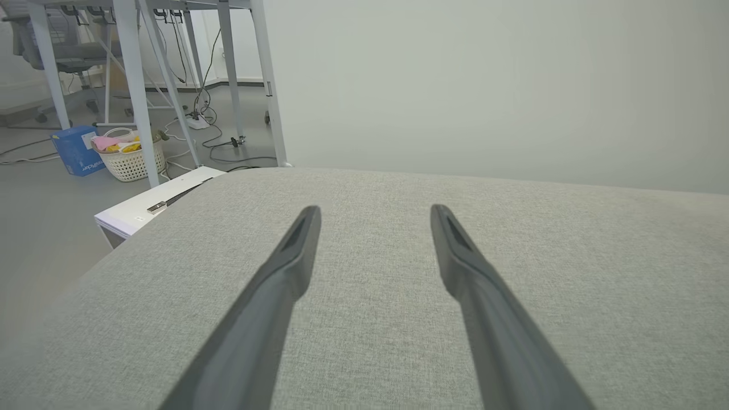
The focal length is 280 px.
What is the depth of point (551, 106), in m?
0.580
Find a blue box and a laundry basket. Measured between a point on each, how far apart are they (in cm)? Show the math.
Blue box: pixel (72, 140), depth ≈ 122.9 cm
Laundry basket: pixel (125, 163), depth ≈ 118.6 cm
Gap in the image plane ≈ 33.5 cm
Depth gap = 122.9 − 118.6 = 4.3 cm
Total distance = √(gap in the image plane² + depth gap²) = √(33.5² + 4.3²) = 33.8 cm
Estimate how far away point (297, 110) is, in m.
0.692
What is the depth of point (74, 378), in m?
0.189
